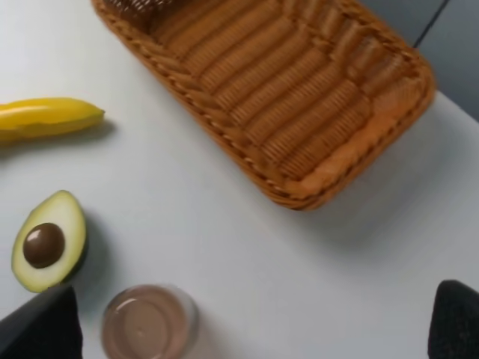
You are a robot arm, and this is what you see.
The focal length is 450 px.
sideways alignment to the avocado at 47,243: 6.3 inches left.
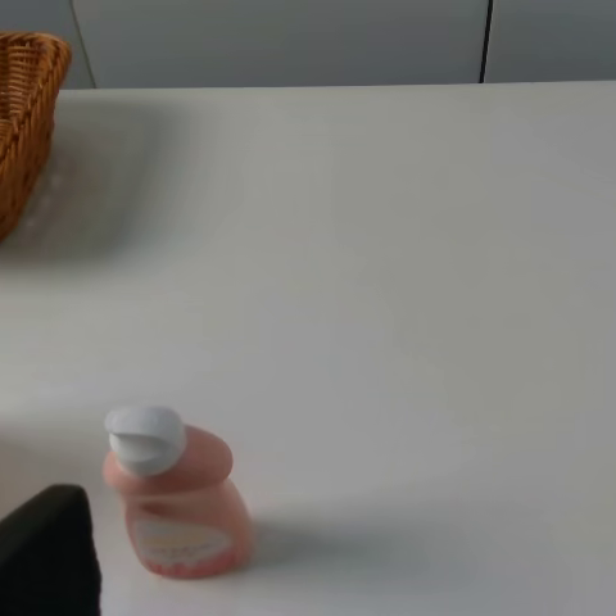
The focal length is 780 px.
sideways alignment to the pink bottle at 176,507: 3.1 inches left.
